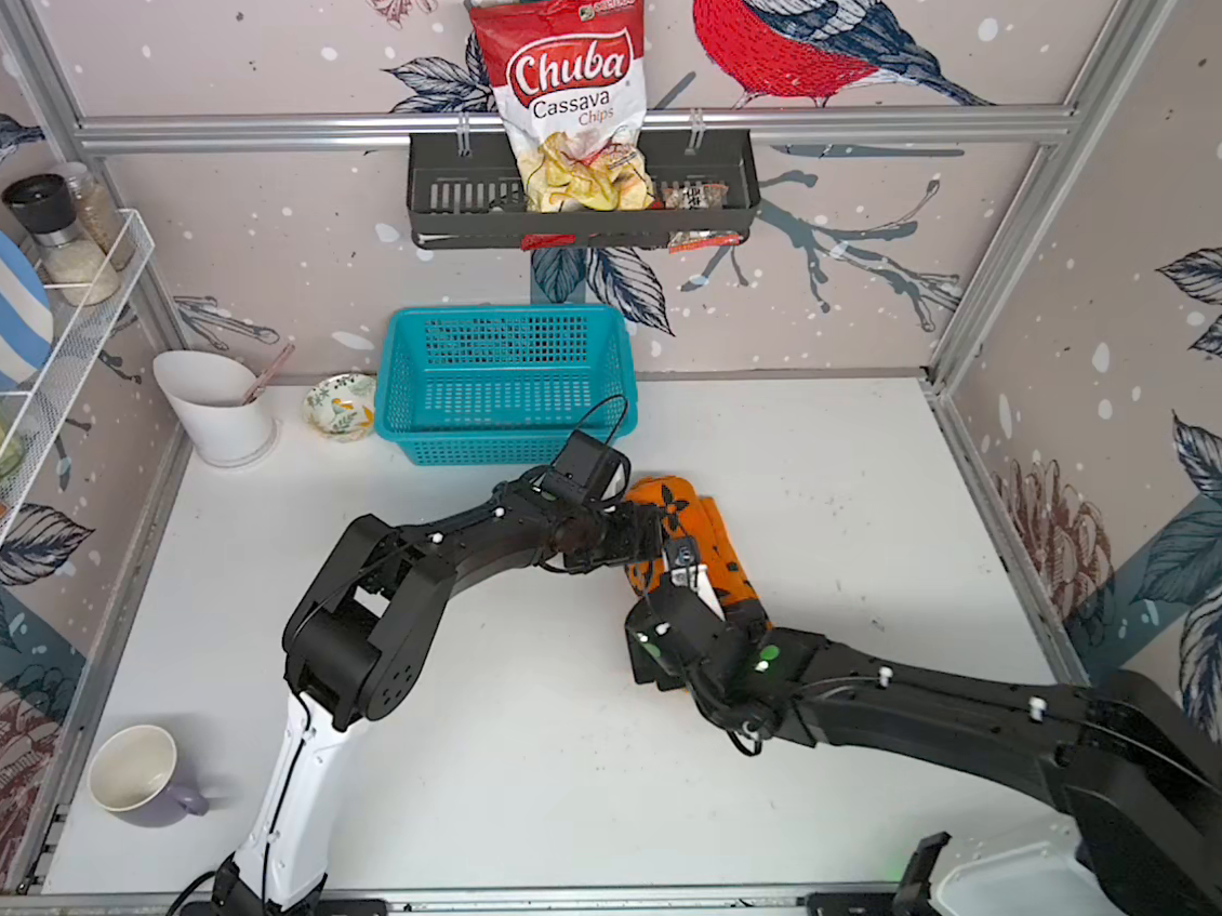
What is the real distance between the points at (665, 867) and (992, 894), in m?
0.318
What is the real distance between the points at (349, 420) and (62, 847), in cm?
61.7
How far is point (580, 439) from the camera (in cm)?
82.8
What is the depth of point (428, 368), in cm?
123.7
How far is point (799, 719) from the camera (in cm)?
59.0
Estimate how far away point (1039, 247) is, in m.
1.049
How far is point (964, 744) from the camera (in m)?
0.497
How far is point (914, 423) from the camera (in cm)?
118.8
